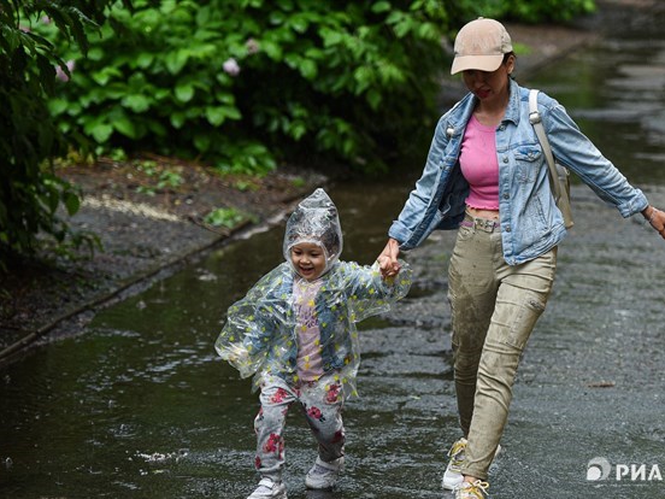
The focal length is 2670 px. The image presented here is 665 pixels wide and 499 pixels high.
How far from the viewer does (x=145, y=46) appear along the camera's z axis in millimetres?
22543

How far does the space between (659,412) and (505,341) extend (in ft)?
8.47

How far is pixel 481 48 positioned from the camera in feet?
31.8

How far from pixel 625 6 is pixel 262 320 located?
50.4m

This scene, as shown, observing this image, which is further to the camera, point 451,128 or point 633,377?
point 633,377

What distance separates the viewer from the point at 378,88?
23.2 metres

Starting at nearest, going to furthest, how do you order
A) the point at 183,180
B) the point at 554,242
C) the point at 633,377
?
the point at 554,242
the point at 633,377
the point at 183,180

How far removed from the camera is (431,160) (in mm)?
10420

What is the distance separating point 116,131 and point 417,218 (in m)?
12.5

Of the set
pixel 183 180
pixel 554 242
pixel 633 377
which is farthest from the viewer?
pixel 183 180

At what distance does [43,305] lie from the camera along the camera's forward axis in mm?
15394

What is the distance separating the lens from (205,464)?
35.6 ft

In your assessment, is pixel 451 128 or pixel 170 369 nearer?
pixel 451 128

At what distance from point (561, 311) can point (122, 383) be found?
3.60 metres

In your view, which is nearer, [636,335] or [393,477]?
[393,477]

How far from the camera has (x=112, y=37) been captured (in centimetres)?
2245

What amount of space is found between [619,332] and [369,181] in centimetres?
874

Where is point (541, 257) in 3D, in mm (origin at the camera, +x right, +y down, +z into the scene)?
(774, 29, 9890)

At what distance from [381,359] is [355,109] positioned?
1068 centimetres

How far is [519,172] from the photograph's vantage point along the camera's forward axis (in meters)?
9.87

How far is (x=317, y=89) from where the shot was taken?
23.5 meters

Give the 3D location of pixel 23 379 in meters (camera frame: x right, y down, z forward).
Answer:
(-1.52, 0.64, 13.10)

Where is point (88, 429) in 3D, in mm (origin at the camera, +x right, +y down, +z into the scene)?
(-1068, 789, 11687)
